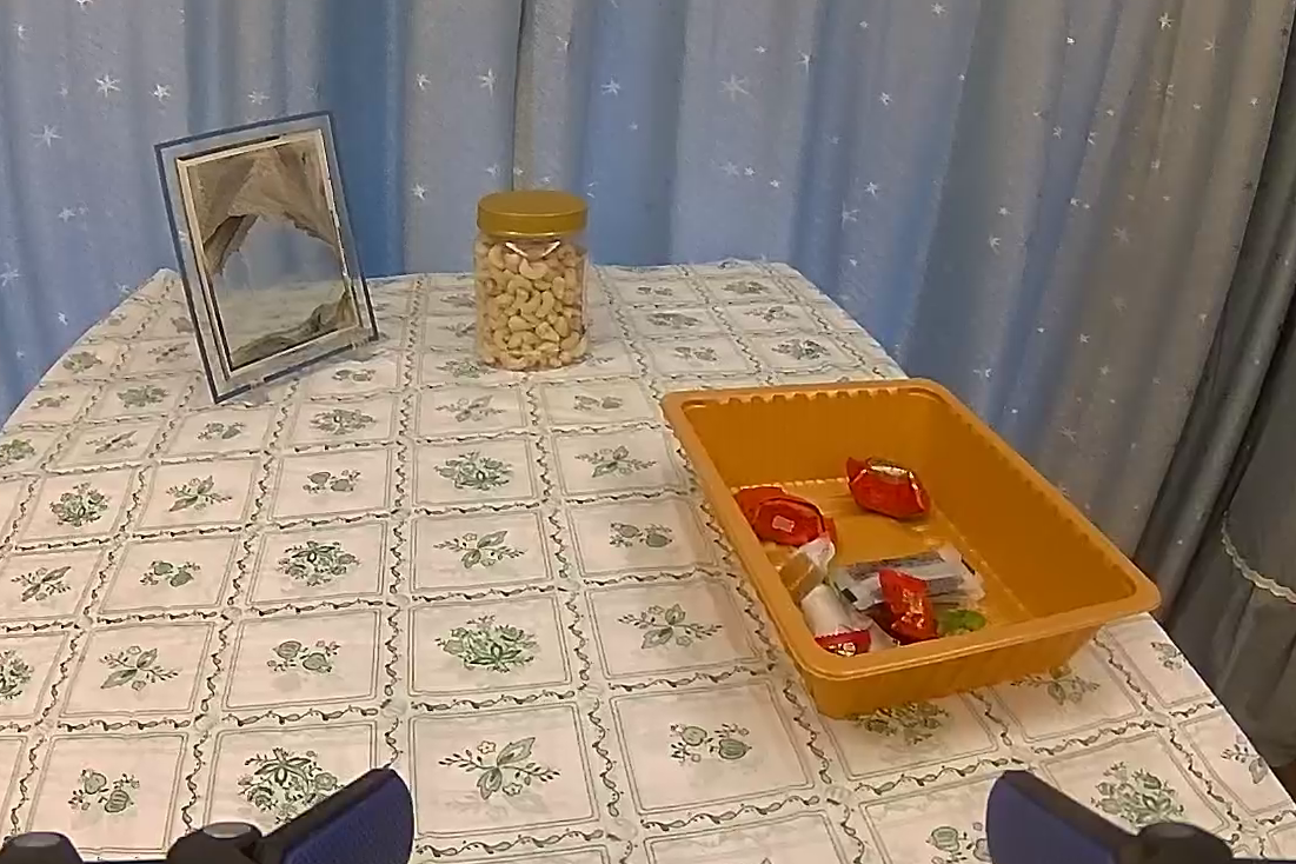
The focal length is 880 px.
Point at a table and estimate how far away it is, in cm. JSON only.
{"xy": [134, 644], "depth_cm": 42.3}
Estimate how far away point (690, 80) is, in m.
0.903
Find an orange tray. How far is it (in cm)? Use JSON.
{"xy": [1064, 538], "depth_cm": 48.7}
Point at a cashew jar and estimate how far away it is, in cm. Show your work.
Position in the image: (532, 280)
Edges: (476, 279), (586, 281)
Size in pixels = sqrt((586 - 476)**2 + (281 - 279)**2) = 110 px
True size ~ 9.2 cm
Depth = focal length * true size / size in pixels = 880 * 9.2 / 110 = 73.6 cm
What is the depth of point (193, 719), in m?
0.390
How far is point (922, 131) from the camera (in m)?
1.034
